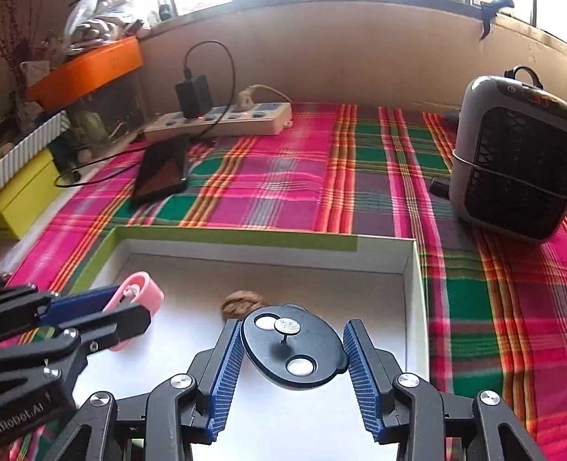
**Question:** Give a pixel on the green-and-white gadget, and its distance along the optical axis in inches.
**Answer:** I don't see a green-and-white gadget.

**Question:** In three-dimensional space, how far apart are the spot at (x=298, y=332) and the spot at (x=224, y=309)? A rough figure will do.
**Answer:** Roughly 3 inches in a straight line.

**Question:** Can you see the black oval disc?
**Answer:** Yes.

**Question:** If you measured from the camera, would the spot at (x=287, y=190) or the spot at (x=109, y=359) be closer?
**Answer:** The spot at (x=109, y=359), by the look of it.

